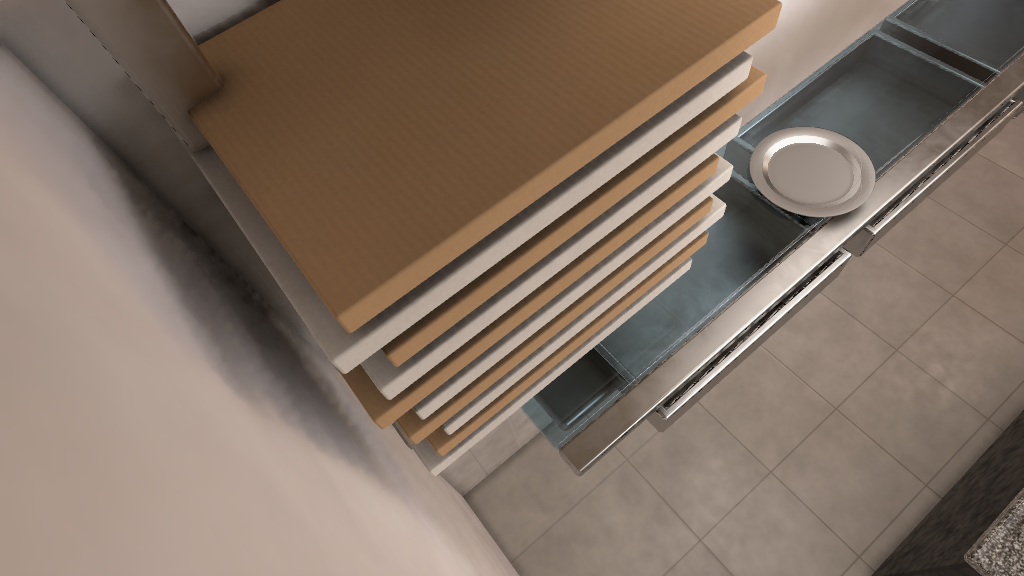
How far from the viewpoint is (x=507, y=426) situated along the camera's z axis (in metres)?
2.49

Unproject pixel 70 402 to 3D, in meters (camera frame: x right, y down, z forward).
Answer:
(-0.216, 0.056, 0.287)

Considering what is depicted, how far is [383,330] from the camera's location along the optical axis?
0.59 metres

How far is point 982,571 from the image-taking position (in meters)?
1.62

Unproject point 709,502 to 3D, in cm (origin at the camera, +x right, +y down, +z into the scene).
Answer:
(87.9, 95.5, 261.4)

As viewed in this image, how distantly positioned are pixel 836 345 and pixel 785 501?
82.9 centimetres

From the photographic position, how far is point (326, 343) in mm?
581

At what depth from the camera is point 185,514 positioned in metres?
0.31

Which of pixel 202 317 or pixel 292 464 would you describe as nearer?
pixel 292 464

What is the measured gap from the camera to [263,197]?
0.61 m

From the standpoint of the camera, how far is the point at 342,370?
590mm

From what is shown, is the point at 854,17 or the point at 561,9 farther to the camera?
the point at 854,17

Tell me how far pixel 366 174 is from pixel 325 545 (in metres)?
0.35

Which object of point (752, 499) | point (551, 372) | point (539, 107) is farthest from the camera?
point (752, 499)

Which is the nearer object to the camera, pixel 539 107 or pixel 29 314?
pixel 29 314

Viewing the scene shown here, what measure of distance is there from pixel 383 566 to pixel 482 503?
224.0 centimetres

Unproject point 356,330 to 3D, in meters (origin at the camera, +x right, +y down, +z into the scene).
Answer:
(-0.155, 0.042, 0.584)

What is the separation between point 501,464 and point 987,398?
7.399ft

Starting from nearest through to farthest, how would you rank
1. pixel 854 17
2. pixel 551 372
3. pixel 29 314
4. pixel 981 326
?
pixel 29 314 < pixel 551 372 < pixel 854 17 < pixel 981 326

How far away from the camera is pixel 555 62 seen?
661mm

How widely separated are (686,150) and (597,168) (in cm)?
20.2

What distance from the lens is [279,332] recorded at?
1065mm

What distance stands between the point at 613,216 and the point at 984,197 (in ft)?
11.43
